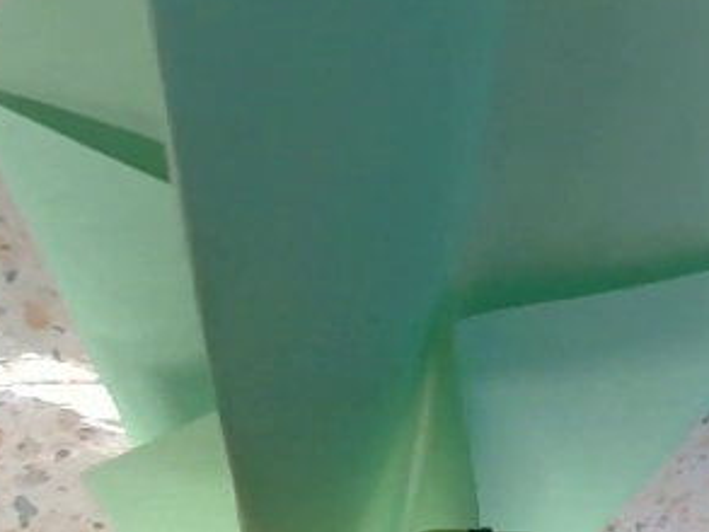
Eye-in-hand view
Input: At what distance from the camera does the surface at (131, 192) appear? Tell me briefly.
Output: Approximately 10cm.
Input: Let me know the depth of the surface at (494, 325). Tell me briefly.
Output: The depth is 12cm.
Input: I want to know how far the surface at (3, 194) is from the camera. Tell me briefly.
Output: The depth is 10cm.
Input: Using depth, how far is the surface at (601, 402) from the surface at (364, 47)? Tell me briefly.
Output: Looks like 6cm.
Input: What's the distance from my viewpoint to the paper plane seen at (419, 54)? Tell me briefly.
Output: 10cm, roughly.
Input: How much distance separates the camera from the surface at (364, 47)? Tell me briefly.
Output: 10cm, roughly.
